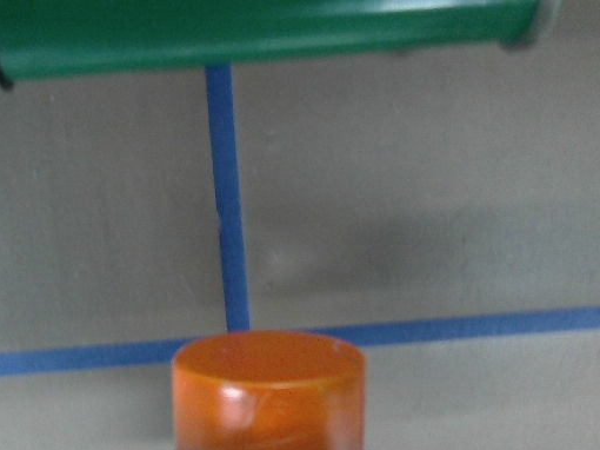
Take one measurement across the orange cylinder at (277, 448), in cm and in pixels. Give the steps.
True size ~ 4.7 cm
Endpoints: (175, 448), (361, 448)
Size in the image = 361 - 175 = 186 px
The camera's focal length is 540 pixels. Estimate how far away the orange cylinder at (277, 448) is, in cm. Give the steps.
Distance from the camera = focal length * true size / size in the image = 540 * 4.7 / 186 = 13.6 cm
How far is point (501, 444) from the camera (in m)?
0.242
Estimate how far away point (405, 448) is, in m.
0.241
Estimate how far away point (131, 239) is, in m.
0.221
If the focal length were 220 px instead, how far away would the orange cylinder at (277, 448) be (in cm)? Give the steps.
Distance from the camera = focal length * true size / size in the image = 220 * 4.7 / 186 = 5.6 cm
